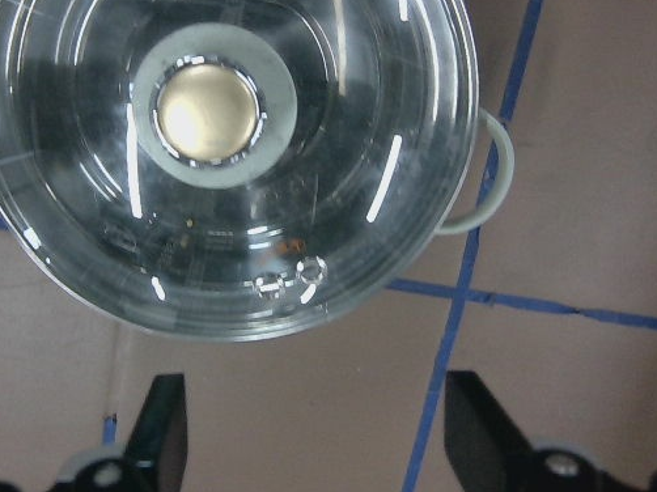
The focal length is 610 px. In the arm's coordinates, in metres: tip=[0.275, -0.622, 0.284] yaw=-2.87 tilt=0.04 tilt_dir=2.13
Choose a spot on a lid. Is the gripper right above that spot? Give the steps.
Lid: at (357, 63)
Going straight down, the gripper lands at: (288, 247)
Gap right in the image ≈ 0.038 m
Gap up in the image ≈ 0.092 m
Image right, in the arm's axes = (cos(yaw), sin(yaw)) = (cos(-2.87), sin(-2.87)) = (-0.963, -0.268)
Image up, in the arm's axes = (-sin(yaw), cos(yaw)) = (0.268, -0.963)
Move = gap right · image right + gap up · image up = 0.038 · (-0.963, -0.268) + 0.092 · (0.268, -0.963) = (-0.012, -0.099) m
New position = tip + move = (0.275, -0.622) + (-0.012, -0.099) = (0.263, -0.721) m
Distance to move = √((-0.012)² + (-0.099)²) = 0.100 m
Lined up (within 0.02 m)? 0.100 ≥ 0.02, so no
